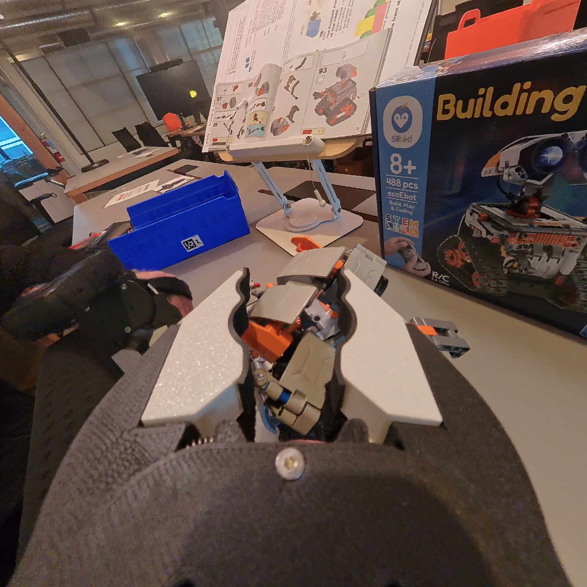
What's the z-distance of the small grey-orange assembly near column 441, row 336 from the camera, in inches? approx. 7 in
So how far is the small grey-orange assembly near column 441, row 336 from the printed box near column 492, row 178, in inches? approx. 6 in
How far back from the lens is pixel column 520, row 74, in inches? approx. 6 in
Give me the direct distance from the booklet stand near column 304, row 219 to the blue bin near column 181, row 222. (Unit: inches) approx. 10 in
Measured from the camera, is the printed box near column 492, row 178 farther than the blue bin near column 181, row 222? no
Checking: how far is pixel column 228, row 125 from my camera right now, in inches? approx. 19 in
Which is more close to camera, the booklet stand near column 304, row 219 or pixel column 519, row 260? pixel column 519, row 260
